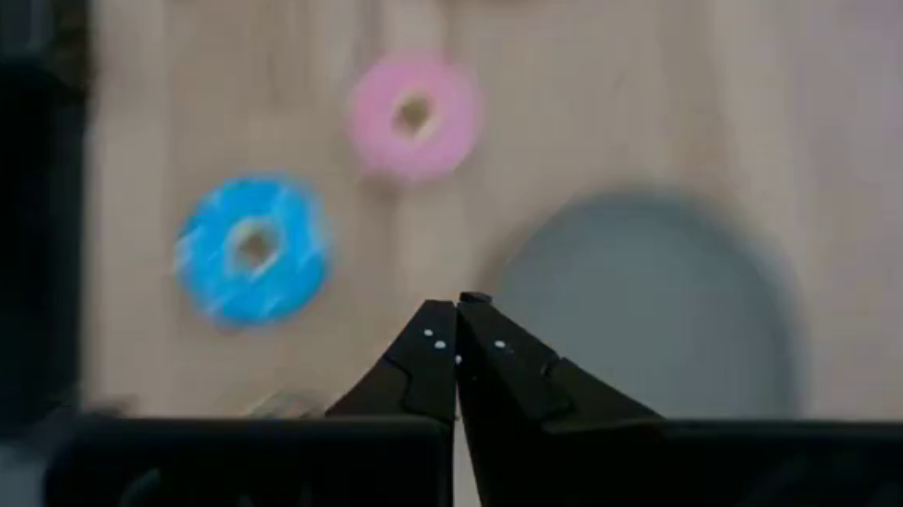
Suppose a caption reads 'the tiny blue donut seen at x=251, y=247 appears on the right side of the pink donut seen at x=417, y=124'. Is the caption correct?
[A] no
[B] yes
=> [A] no
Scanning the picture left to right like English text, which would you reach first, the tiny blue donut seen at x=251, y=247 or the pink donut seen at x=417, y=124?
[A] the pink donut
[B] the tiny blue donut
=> [B] the tiny blue donut
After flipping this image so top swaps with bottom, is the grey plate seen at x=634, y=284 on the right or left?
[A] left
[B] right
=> [B] right
